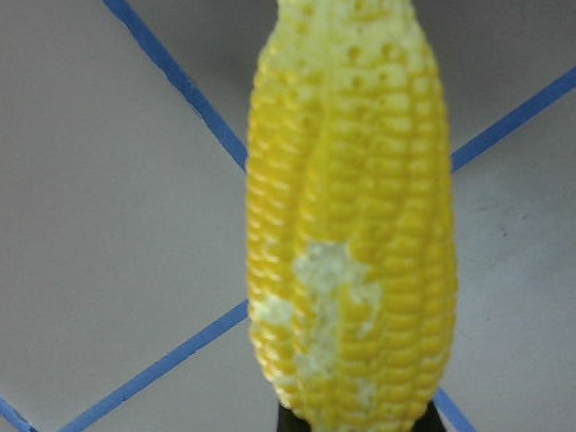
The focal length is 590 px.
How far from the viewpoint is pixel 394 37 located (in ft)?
0.354

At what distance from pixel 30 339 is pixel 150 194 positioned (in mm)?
131

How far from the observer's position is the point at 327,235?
11.5 cm

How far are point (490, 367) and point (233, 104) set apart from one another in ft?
0.770

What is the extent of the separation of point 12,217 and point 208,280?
0.124 meters

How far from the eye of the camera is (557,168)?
1.112ft

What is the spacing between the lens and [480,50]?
1.048 ft

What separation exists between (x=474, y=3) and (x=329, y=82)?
239 mm

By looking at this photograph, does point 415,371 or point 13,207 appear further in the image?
point 13,207

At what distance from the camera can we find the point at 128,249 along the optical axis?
36.9 cm

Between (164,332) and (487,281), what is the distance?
20.6 cm

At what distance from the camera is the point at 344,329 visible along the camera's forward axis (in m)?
0.117

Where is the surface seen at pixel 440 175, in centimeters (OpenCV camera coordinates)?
(3.0, -0.8, 11.6)

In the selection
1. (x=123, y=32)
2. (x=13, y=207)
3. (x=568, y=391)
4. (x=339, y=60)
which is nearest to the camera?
(x=339, y=60)

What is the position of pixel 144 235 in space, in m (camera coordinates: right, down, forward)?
(-0.088, 0.012, 0.365)

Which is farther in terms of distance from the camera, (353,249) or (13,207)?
(13,207)

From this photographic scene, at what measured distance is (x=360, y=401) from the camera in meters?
0.122

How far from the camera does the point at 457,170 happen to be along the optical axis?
0.343 meters

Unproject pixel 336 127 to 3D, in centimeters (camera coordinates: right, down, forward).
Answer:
(0.9, -1.7, 11.0)

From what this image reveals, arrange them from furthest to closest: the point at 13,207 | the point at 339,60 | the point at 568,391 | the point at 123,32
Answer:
the point at 568,391 > the point at 13,207 > the point at 123,32 > the point at 339,60

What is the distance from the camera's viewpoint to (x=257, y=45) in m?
0.324

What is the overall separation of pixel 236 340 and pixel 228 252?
0.062 m

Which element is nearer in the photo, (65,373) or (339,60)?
(339,60)
